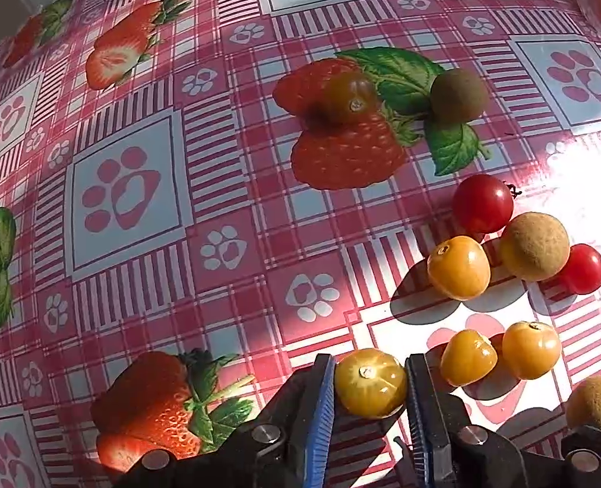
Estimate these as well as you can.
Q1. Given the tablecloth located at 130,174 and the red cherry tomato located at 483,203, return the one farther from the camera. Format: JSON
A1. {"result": "tablecloth"}

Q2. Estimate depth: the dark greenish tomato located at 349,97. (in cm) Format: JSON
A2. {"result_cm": 14.0}

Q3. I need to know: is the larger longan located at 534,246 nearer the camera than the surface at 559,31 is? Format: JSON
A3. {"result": true}

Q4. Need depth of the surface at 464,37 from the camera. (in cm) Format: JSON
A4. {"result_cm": 16.5}

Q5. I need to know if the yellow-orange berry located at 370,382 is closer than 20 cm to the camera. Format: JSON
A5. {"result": true}

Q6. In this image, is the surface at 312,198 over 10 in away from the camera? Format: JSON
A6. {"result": false}

